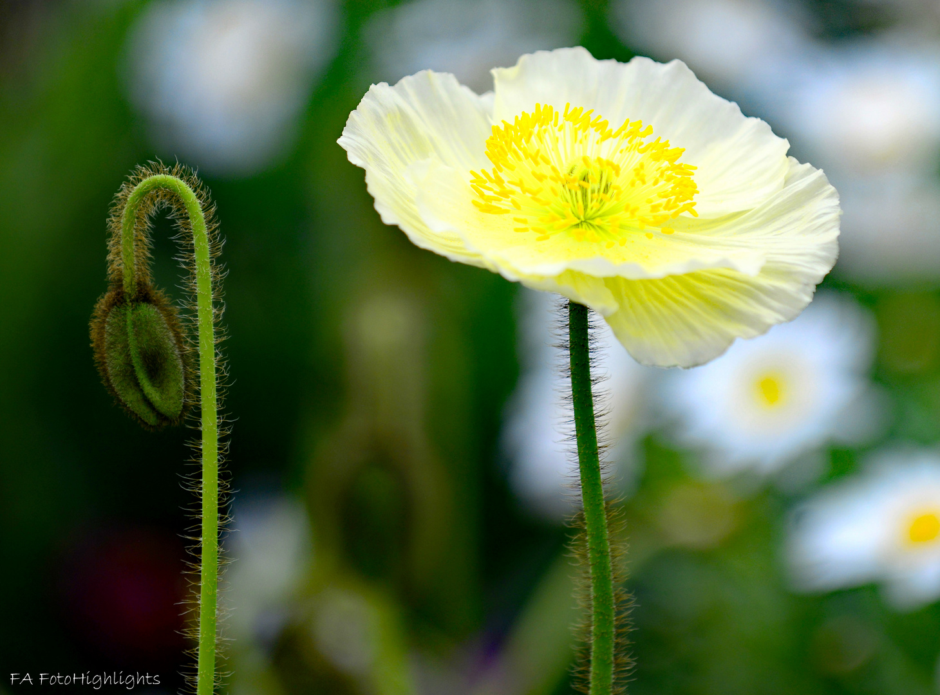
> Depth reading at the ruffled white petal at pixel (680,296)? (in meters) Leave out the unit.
0.20
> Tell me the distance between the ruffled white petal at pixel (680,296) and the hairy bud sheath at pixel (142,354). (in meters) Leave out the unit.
0.08
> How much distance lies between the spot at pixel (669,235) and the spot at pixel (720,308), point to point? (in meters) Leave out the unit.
0.02
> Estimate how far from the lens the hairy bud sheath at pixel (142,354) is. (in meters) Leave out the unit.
0.19
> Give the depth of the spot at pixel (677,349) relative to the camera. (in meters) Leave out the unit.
0.18
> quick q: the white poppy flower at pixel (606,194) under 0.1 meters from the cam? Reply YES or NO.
NO
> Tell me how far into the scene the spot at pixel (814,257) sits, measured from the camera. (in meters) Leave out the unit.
0.19
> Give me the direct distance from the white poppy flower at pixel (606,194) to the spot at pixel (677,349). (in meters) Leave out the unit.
0.03
